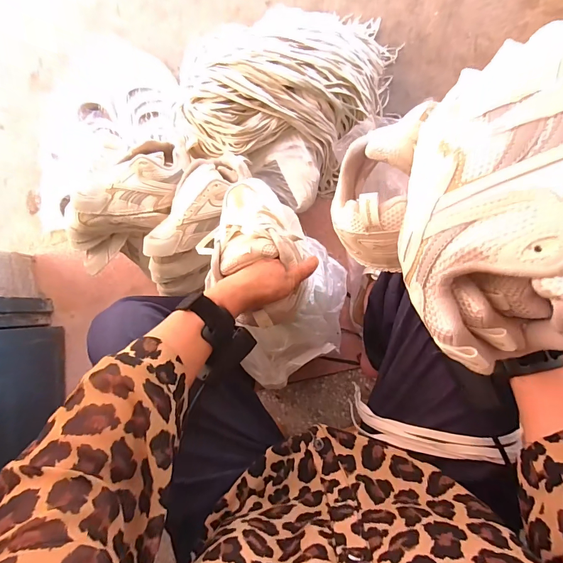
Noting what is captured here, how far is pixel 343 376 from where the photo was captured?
0.83m

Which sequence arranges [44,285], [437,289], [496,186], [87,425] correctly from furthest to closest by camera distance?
1. [44,285]
2. [87,425]
3. [437,289]
4. [496,186]

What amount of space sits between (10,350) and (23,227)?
1.483ft

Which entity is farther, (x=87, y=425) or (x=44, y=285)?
(x=44, y=285)

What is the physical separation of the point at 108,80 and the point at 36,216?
43.8cm

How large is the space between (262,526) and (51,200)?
995 mm

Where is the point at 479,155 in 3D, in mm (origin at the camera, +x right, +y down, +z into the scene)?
(118, -75, 208)

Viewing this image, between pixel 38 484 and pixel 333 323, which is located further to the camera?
pixel 333 323

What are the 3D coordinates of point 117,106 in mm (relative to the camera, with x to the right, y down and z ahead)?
(-377, -401, 803)

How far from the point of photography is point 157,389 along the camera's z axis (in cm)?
26.5

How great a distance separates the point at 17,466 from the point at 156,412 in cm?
8.4

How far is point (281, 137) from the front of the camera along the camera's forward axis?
661 millimetres

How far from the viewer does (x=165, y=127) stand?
2.577 ft

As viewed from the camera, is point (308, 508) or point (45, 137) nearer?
point (308, 508)

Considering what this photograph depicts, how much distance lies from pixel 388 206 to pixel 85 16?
4.261 ft

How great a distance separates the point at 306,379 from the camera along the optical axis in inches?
33.01

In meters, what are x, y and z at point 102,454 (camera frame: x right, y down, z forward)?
(-0.120, 0.116, 0.235)

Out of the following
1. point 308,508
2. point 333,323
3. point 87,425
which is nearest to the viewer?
point 87,425

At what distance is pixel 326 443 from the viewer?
36.8 centimetres

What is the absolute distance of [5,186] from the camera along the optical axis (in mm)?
1013

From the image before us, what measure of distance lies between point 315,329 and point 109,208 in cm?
43.4

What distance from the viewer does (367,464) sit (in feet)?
1.14

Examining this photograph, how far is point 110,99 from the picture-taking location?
0.80m
